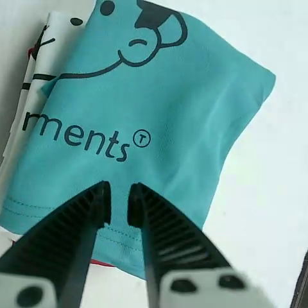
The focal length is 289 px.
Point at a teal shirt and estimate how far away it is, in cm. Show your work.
Location: (136, 128)
Edges: (48, 97), (217, 183)
Apparent size = sqrt((217 - 48)**2 + (183 - 97)**2) = 190 px
True size ~ 12.4 cm
Distance = focal length * true size / apparent size = 289 * 12.4 / 190 = 18.9 cm
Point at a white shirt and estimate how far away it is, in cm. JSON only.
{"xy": [27, 132], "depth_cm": 18.7}
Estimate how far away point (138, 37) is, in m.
0.180
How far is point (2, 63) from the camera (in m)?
0.222
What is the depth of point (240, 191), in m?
0.311
